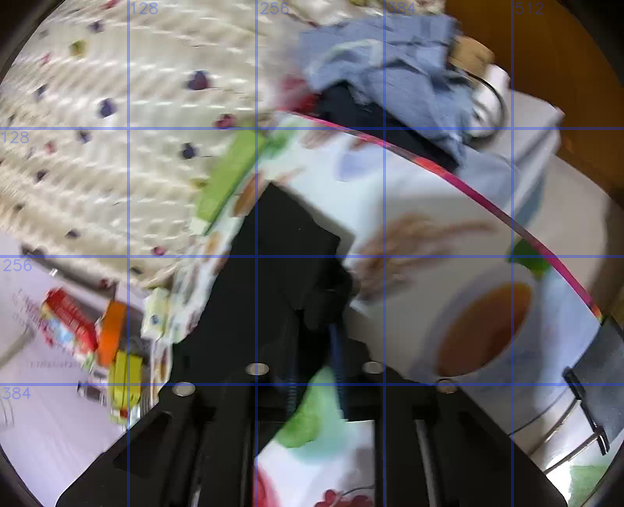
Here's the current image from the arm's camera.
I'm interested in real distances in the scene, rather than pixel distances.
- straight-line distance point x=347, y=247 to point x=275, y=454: 6.2 inches.
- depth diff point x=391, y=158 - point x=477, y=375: 3.1 inches.
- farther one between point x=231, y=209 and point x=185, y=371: Point x=231, y=209.
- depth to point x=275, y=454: 5.1 inches.
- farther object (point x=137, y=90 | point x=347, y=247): Point x=137, y=90.
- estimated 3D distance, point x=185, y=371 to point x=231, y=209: 10.8 inches.
